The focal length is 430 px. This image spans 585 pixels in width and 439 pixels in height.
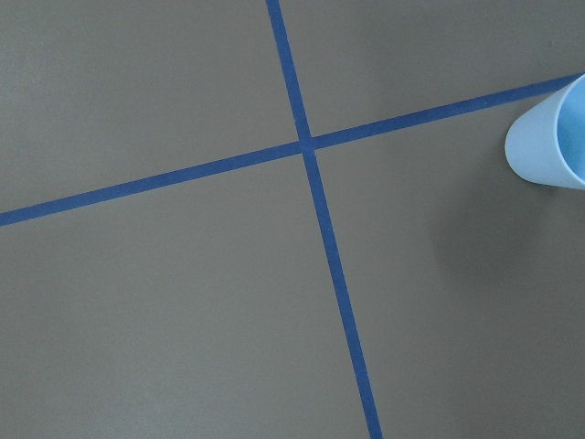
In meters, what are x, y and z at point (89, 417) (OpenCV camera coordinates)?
(-0.165, 0.158, 0.343)

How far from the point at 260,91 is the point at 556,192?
246 mm

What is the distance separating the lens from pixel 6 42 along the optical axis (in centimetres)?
33.2

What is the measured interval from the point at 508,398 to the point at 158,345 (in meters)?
0.285

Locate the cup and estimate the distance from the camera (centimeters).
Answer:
[550,141], 25.6 centimeters

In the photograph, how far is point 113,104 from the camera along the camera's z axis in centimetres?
33.3

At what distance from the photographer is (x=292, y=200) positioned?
335mm

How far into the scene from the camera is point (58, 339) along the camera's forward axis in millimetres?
340

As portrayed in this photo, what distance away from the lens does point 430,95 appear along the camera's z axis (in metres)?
0.333

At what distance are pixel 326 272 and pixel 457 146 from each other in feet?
0.467

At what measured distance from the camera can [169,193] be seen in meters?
0.336

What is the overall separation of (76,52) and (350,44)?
21.5 cm

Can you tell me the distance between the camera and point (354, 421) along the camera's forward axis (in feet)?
1.123

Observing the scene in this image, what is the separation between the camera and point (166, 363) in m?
0.341

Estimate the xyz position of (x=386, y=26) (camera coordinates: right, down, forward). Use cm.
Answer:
(7.3, -15.2, 33.1)
